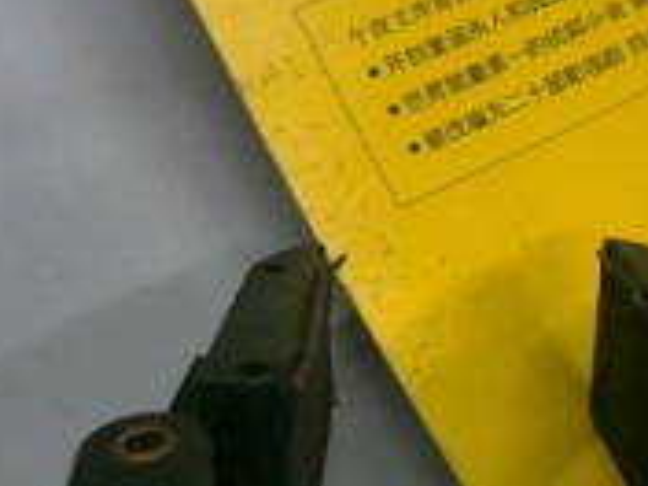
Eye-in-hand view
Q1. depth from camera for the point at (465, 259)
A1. about 10.6 cm

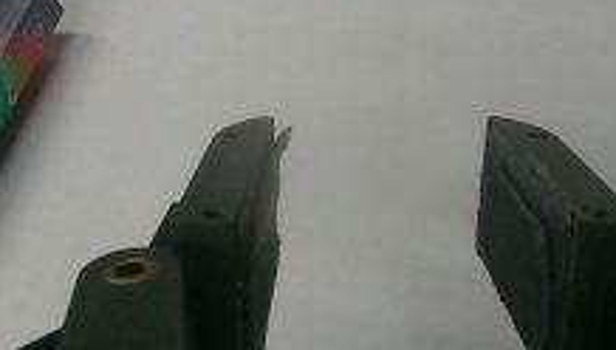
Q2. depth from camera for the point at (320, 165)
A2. about 17.1 cm

